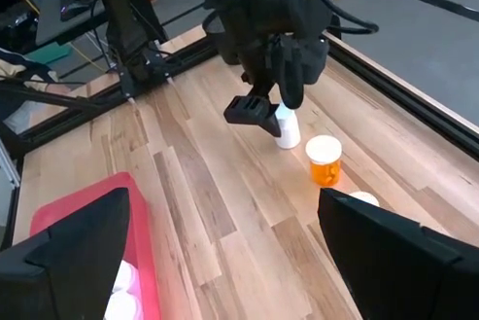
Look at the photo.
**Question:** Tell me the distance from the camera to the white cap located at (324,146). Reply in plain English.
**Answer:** About 42.0 centimetres.

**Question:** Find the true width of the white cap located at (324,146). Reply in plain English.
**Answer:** Just about 4.5 centimetres.

